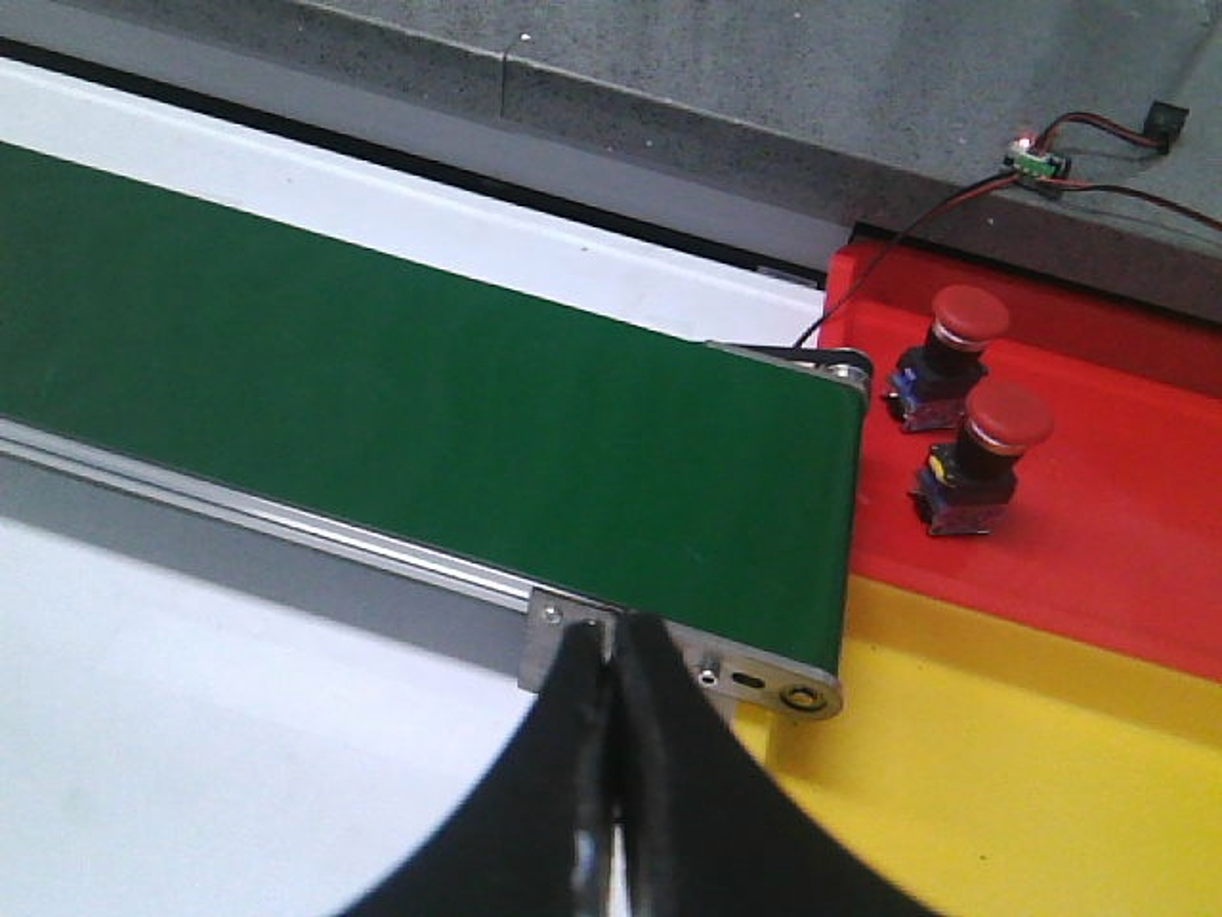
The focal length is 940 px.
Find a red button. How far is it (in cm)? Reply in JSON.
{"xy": [1007, 415], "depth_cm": 41.4}
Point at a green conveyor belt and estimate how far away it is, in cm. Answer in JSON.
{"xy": [608, 459], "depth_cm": 37.5}
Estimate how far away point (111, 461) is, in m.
0.346
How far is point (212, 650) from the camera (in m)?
0.372
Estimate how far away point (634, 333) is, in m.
0.427
